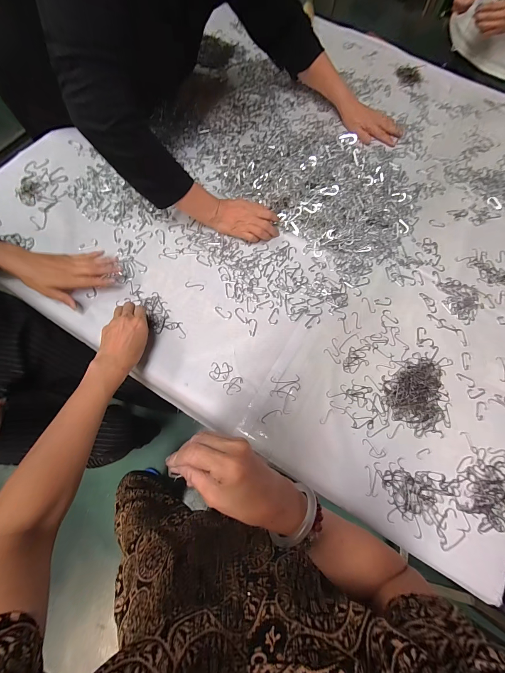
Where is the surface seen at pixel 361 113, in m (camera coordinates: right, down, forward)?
(0.276, -0.561, 0.690)

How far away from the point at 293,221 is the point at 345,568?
1.934 feet

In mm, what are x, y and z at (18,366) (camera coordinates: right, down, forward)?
(-476, 60, 556)

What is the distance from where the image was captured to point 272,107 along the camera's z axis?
0.734 m

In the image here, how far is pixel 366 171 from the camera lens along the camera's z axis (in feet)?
2.001

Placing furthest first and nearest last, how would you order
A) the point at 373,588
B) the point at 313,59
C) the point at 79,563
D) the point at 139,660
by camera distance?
the point at 79,563 > the point at 313,59 > the point at 373,588 > the point at 139,660

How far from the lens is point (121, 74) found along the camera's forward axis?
1.250ft

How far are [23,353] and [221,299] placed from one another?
16.79 inches

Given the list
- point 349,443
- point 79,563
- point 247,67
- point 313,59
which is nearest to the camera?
point 349,443

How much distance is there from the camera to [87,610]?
0.966 meters

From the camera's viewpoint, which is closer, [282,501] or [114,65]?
[282,501]

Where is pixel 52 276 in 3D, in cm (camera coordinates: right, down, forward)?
(-35.6, -10.6, 48.6)

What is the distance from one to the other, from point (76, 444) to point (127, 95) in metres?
0.488

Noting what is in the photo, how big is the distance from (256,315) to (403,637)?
0.441m

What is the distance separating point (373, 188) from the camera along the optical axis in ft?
1.995

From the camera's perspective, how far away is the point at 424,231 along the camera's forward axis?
625mm

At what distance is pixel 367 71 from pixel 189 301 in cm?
89.7

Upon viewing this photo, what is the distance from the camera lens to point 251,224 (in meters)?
0.559

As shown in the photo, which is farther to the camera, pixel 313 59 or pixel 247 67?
pixel 247 67

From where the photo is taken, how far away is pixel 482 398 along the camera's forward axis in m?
0.506

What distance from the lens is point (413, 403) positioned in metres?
0.477

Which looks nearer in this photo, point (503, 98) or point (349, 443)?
point (349, 443)

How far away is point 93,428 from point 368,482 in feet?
1.384
